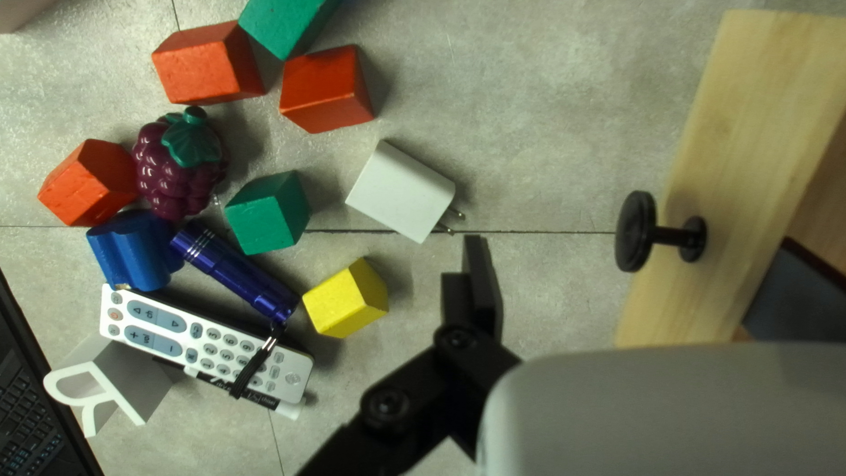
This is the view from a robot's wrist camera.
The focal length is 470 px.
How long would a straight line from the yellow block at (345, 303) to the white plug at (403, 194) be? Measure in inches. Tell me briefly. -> The yellow block at (345, 303) and the white plug at (403, 194) are 3.1 inches apart.
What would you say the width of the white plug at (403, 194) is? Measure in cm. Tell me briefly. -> Width-wise, the white plug at (403, 194) comes in at 5.2 centimetres.
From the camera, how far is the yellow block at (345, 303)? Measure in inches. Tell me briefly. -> The distance between the lens and the yellow block at (345, 303) is 11.5 inches.
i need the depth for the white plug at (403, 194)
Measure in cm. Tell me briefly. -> The white plug at (403, 194) lies at roughly 26.8 centimetres from the camera.
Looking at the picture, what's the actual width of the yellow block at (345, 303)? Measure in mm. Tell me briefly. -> The width across the yellow block at (345, 303) works out to 52 millimetres.
